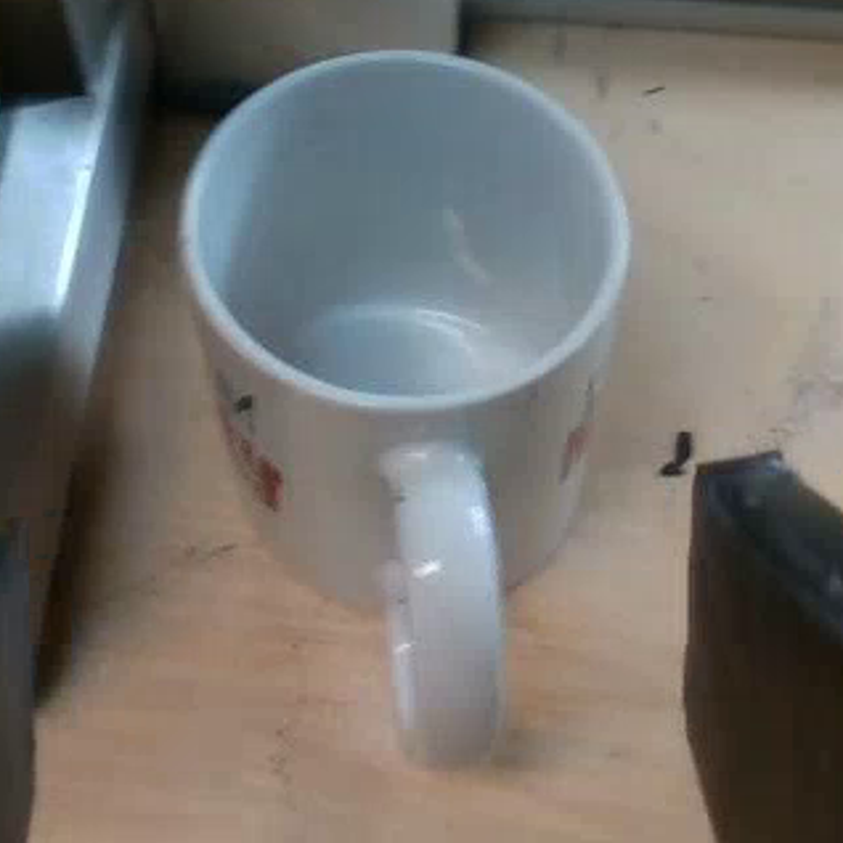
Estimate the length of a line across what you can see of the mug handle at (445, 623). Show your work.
Physical size ≈ 5.9 cm
Opposite edges: (429, 445), (458, 764)
Apparent size = √((458 − 429)² + (764 − 445)²) = 320 px
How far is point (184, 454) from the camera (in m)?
0.37
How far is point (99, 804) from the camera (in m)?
0.33
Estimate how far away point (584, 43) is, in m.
0.44
